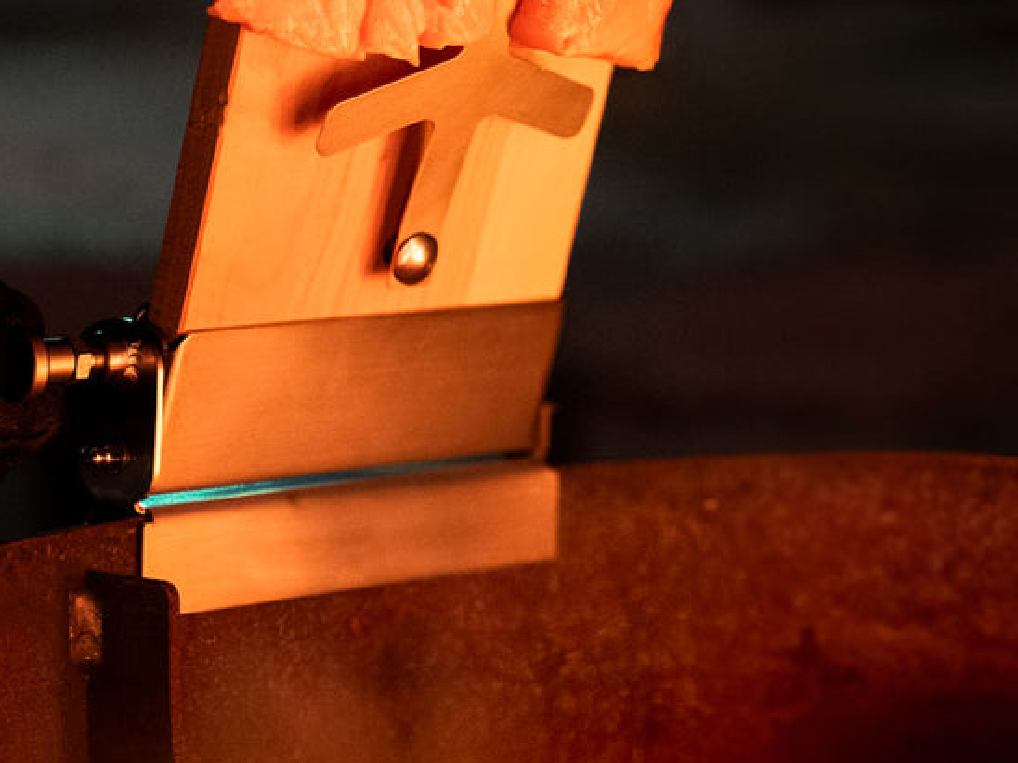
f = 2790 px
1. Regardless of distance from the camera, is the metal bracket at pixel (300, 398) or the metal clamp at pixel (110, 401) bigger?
the metal bracket
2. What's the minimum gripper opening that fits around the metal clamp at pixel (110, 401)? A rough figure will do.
0.04m
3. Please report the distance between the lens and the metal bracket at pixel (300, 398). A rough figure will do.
0.93m
